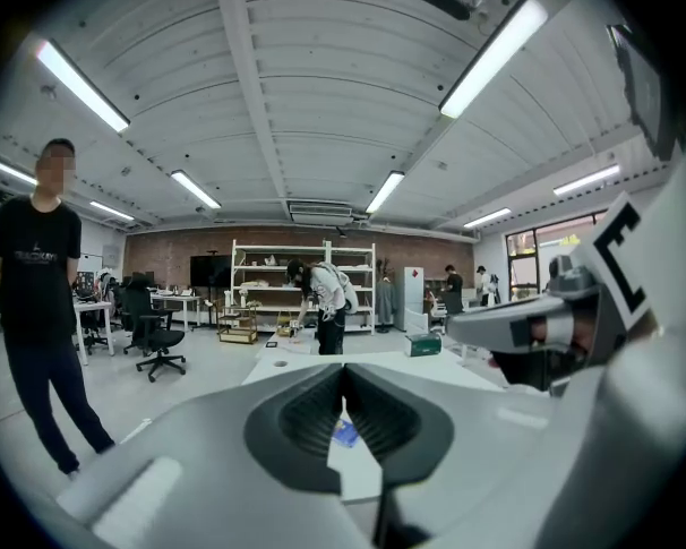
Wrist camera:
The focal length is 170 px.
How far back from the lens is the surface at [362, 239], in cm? approximately 423.9 centimeters
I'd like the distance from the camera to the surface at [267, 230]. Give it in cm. approximately 383.1 centimeters
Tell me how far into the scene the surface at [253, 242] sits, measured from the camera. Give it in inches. approximately 147.2 inches
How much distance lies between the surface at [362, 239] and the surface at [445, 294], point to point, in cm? approximately 236.1 centimeters
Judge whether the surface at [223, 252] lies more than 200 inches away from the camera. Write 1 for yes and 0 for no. 0
